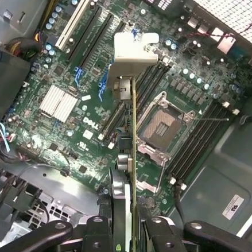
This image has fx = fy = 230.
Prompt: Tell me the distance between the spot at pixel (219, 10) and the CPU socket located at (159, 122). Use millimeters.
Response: Approximately 169 millimeters.

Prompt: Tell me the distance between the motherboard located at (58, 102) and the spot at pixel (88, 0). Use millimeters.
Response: Approximately 148 millimeters.

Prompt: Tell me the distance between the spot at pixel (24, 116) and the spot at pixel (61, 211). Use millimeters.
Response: Approximately 169 millimeters.

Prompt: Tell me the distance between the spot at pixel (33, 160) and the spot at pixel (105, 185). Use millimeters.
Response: Approximately 123 millimeters.

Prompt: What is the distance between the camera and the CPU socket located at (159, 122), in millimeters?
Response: Approximately 363 millimeters.

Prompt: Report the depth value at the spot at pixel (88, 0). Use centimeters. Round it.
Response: Approximately 32 centimeters.

